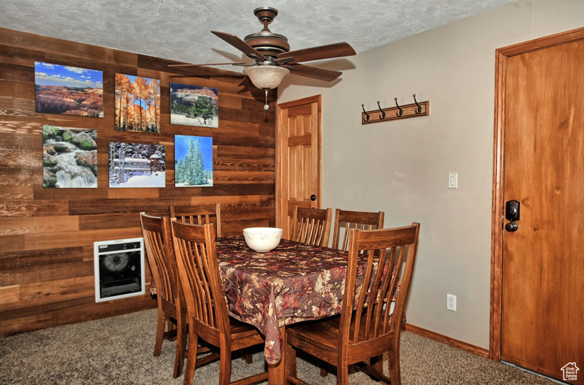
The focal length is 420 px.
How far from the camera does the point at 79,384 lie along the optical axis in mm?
2521

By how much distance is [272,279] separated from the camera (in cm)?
198

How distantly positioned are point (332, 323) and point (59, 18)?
2.90 m

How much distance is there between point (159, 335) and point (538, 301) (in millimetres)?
2529

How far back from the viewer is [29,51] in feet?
11.1

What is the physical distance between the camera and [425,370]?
2709mm

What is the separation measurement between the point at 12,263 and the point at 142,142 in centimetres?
147

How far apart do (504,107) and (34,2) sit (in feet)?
10.7

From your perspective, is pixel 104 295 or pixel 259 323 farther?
pixel 104 295

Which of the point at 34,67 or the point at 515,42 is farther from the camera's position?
the point at 34,67

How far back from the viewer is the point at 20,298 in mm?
3383

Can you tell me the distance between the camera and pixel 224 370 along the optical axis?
2.11 metres

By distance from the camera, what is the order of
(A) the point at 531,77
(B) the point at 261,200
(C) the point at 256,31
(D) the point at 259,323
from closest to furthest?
(D) the point at 259,323 < (A) the point at 531,77 < (C) the point at 256,31 < (B) the point at 261,200

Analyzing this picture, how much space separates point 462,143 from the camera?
3.10 metres

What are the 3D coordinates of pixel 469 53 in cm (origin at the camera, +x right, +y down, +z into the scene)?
(130, -102, 305)

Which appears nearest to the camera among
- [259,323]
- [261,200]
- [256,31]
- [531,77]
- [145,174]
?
[259,323]

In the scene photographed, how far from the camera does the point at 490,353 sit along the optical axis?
291cm

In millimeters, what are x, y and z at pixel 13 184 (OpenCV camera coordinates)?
(-2237, -63, 3338)

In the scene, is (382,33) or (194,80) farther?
(194,80)

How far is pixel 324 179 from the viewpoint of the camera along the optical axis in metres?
4.29

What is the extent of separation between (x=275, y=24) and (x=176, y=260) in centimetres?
195

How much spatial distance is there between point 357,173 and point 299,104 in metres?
1.17

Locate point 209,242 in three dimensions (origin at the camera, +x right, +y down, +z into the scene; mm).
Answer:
(-398, 245, 2012)
